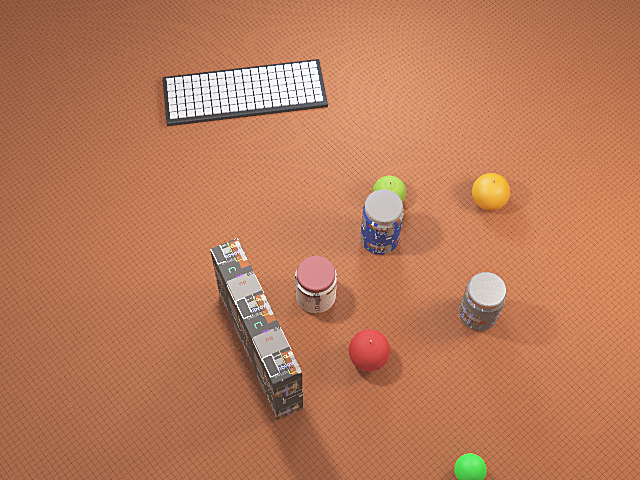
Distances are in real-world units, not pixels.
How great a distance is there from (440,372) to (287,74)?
76.7 centimetres

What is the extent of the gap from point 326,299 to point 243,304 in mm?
215

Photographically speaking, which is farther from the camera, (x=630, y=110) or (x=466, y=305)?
(x=630, y=110)

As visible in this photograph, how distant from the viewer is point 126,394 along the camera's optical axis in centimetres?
177.1

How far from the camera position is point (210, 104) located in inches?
81.62

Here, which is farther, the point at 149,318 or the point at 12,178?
the point at 12,178

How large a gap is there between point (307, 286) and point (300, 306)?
0.328 ft

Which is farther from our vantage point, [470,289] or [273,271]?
[273,271]

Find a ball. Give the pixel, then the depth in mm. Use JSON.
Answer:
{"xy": [470, 467], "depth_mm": 1653}

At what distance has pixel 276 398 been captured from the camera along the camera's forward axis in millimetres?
1644

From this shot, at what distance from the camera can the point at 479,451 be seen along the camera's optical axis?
1.723m

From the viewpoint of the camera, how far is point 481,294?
1.748m

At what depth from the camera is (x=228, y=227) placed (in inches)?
76.56

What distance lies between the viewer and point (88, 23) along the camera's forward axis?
86.77 inches

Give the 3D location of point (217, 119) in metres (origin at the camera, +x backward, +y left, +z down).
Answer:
(-2.068, 0.226, -0.266)

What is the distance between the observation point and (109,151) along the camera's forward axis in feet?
6.669

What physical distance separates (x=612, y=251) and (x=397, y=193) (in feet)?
1.501

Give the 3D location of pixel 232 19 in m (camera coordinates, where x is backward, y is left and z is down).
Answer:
(-2.212, 0.207, -0.521)
